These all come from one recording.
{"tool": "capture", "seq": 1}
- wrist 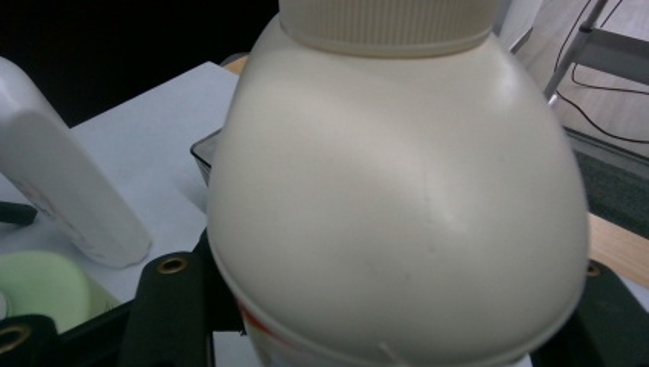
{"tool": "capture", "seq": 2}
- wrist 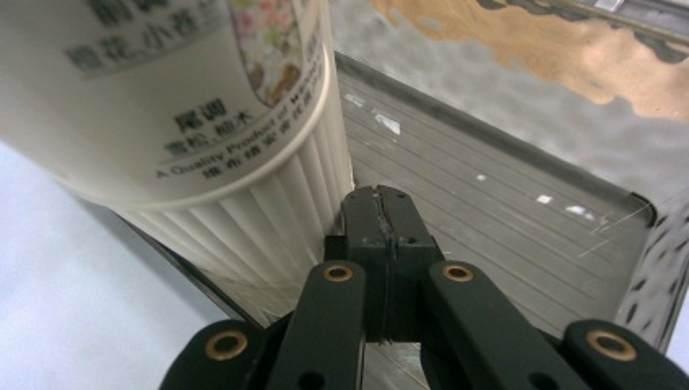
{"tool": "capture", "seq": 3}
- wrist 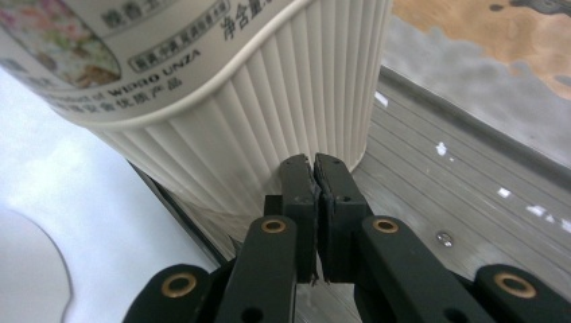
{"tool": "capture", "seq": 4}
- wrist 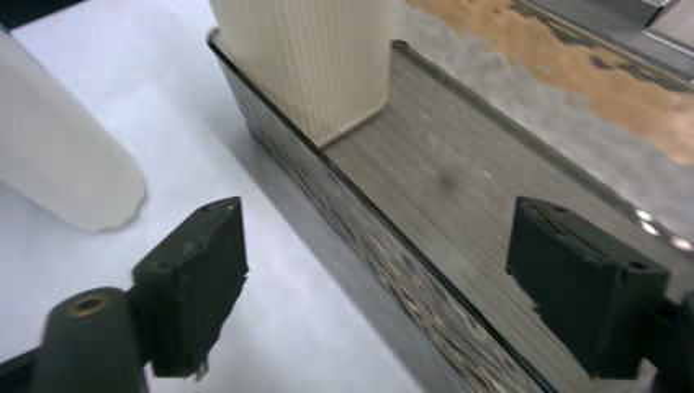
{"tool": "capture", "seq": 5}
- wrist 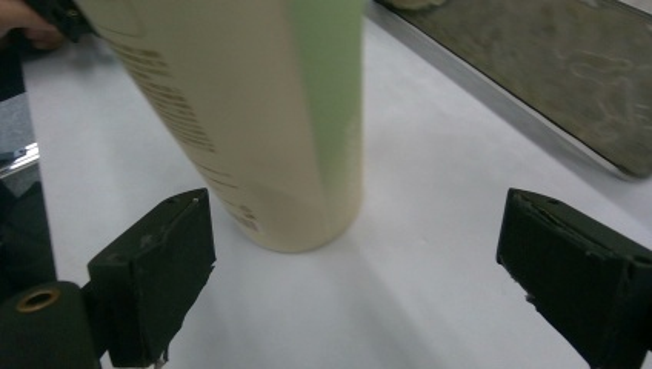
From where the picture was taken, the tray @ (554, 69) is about 19.3 centimetres away.
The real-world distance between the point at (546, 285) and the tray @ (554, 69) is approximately 16.9 centimetres.
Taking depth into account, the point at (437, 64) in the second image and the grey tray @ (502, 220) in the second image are 8.7 centimetres apart.
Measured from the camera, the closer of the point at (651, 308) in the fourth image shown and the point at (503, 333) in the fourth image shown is the point at (651, 308) in the fourth image shown.
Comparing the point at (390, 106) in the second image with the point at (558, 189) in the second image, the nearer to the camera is the point at (558, 189) in the second image.
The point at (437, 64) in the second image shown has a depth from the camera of 18.6 centimetres.
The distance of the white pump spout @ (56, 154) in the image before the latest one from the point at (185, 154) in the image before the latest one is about 8.3 centimetres.
